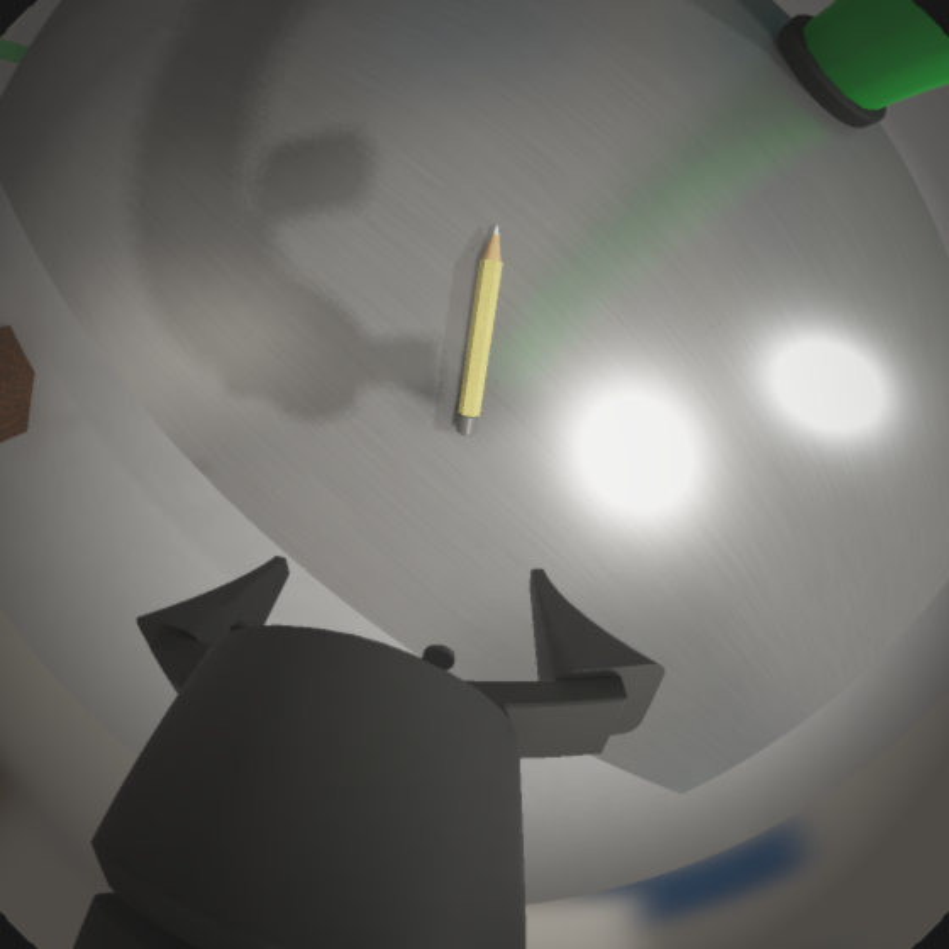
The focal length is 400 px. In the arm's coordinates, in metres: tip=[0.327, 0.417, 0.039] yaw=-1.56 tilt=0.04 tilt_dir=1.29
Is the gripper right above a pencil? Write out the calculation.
Pencil: pixel (480, 338)
Spot straight below the gripper: (448, 457)
Error right in the image: about 0.017 m
Error up in the image: about 0.062 m
Image right, in the arm's axes = (cos(yaw), sin(yaw)) = (cos(-1.56), sin(-1.56)) = (0.011, -1.000)
Image up, in the arm's axes = (-sin(yaw), cos(yaw)) = (1.000, 0.011)
Move = error right * image right + error up * image up = 0.017 * (0.011, -1.000) + 0.062 * (1.000, 0.011) = (0.062, -0.016) m
New position = tip + move = (0.327, 0.417) + (0.062, -0.016) = (0.389, 0.401) m
Distance to move = sqrt(0.062^2 + (-0.016)^2) = 0.064 m
Lined up (within 0.02 m)? 0.064 >= 0.02, so no
